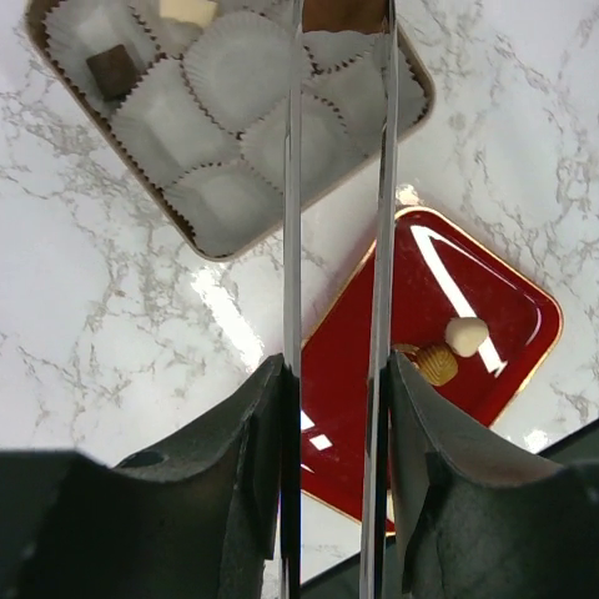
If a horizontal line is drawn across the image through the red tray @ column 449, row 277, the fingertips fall below it.
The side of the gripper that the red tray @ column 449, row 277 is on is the right.
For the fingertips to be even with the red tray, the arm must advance 177 mm.
